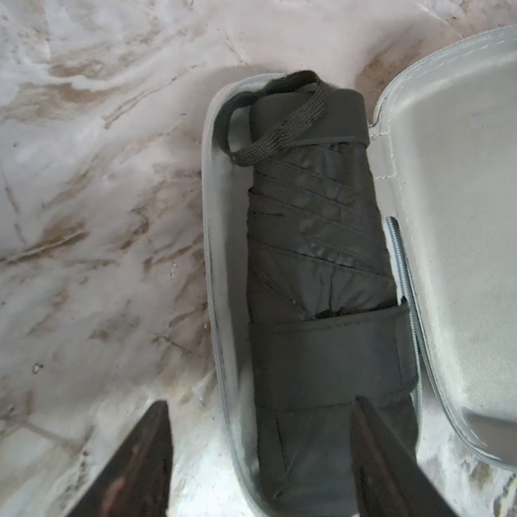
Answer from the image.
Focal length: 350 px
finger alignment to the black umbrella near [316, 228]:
right 21mm, then up 20mm
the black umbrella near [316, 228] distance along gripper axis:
62mm
